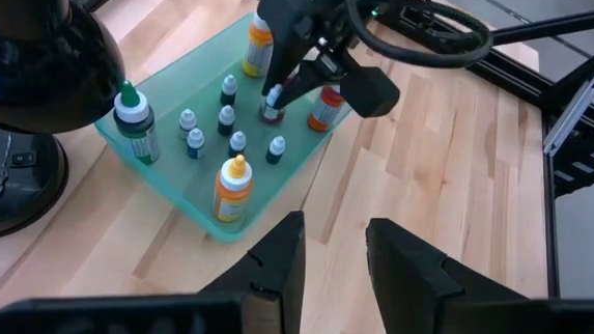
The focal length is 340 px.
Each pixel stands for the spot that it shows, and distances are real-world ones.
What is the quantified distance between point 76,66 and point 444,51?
0.580 m

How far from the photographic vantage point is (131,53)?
1.446 ft

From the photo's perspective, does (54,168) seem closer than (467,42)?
Yes

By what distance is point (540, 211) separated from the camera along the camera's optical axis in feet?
1.676

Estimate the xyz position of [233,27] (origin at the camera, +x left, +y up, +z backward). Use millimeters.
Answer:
(78, 173, -419)

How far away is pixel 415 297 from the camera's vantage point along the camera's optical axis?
0.070m

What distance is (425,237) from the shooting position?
17.16 inches

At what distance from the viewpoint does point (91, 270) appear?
0.323 metres

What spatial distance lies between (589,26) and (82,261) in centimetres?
74.1

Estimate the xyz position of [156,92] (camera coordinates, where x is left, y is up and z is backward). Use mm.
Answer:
(175, 92, -423)

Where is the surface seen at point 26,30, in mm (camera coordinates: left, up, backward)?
(181, 91, -230)

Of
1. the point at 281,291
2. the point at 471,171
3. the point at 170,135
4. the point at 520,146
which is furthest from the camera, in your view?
the point at 520,146

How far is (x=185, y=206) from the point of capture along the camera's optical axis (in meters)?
0.334

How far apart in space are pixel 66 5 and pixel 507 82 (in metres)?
0.679

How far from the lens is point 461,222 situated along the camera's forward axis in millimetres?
461

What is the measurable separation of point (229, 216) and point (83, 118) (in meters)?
0.157

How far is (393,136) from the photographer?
499 mm

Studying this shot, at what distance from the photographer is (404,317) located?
0.247 feet

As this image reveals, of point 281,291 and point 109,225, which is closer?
point 281,291

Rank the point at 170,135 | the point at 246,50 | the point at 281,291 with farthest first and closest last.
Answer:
the point at 246,50
the point at 170,135
the point at 281,291

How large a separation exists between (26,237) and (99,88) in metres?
0.162

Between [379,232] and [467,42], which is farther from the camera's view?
[467,42]

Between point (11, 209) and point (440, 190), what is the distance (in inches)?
19.40
